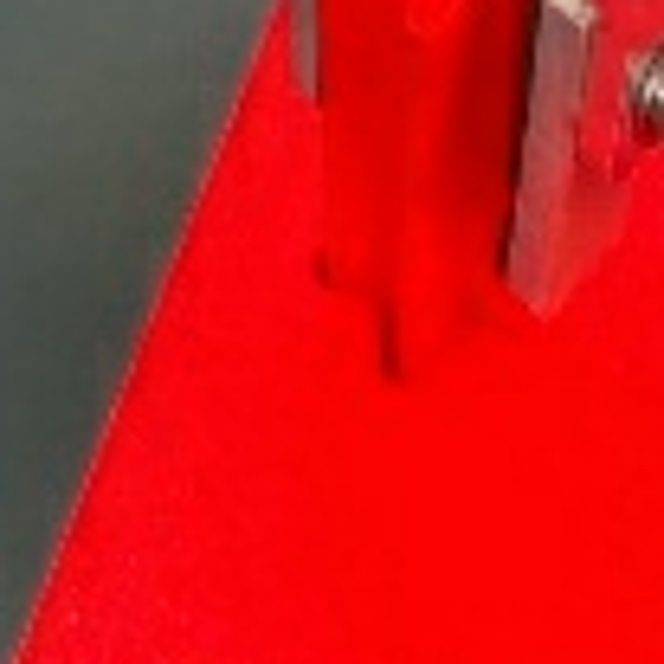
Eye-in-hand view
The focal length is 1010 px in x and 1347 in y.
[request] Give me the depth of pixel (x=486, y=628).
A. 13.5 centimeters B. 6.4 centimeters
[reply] A
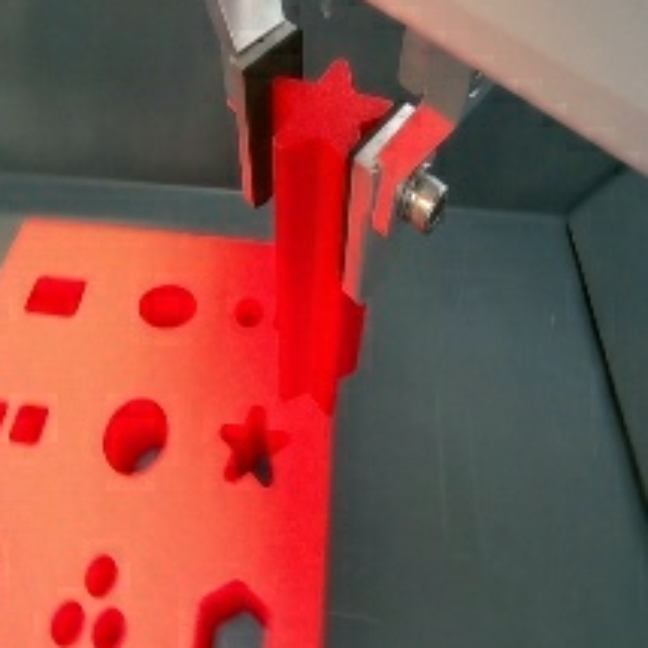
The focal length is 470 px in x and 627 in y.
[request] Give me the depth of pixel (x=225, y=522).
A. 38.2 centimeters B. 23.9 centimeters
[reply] B
